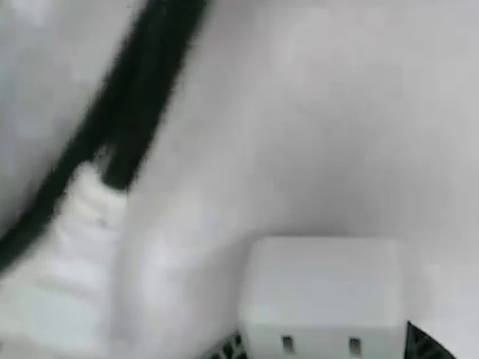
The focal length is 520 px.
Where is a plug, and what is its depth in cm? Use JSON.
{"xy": [322, 315], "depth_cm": 9.3}
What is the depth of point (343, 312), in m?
0.093
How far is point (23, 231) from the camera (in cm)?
9.6
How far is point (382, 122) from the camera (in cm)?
10.0
